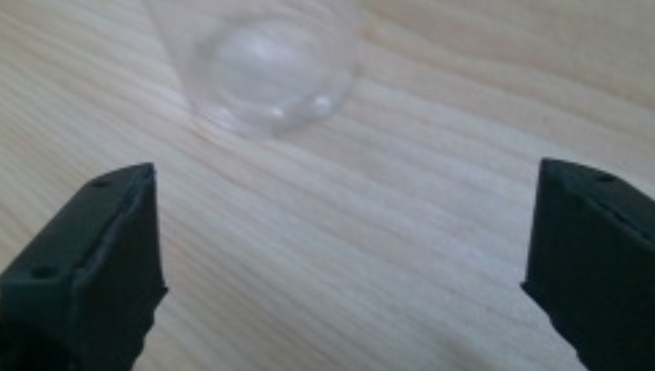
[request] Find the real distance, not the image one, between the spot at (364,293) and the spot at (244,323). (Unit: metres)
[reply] 0.027 metres.
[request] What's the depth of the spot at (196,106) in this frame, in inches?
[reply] 6.2 inches.
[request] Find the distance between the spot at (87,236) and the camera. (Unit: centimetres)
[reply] 7.1 centimetres.
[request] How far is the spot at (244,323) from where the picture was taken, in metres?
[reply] 0.130 metres.
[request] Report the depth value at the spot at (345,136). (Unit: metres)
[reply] 0.154 metres.
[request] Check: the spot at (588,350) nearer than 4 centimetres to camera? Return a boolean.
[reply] False
